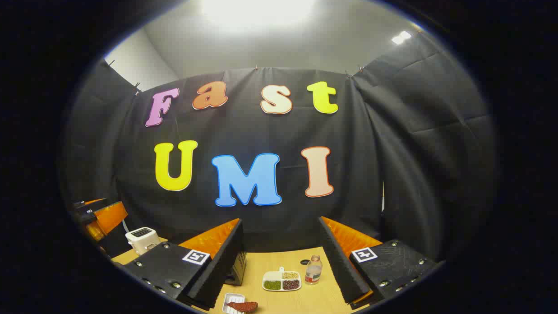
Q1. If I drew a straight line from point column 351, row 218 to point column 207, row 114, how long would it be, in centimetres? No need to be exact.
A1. It comes to 108cm.

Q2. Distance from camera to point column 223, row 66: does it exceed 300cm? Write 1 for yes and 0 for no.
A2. 0

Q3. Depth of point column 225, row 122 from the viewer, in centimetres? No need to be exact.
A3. That's 75cm.

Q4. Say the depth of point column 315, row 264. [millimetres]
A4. Roughly 357mm.

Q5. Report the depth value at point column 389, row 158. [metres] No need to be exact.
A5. About 0.63m.

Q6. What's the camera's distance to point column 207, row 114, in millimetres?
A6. It's roughly 735mm from the lens.

